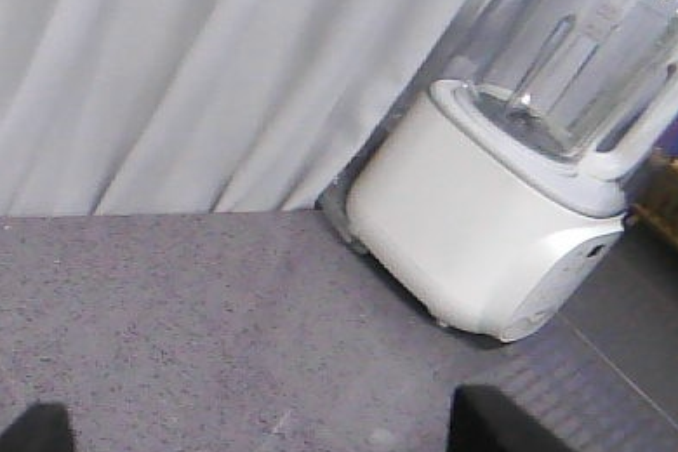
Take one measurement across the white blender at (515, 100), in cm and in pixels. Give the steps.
True span: about 20.6 cm
Edges: (454, 54), (627, 185)
Span in pixels = sqrt((627 - 454)^2 + (185 - 54)^2) = 217 px
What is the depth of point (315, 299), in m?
0.717
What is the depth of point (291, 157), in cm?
76.8
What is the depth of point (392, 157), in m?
0.786
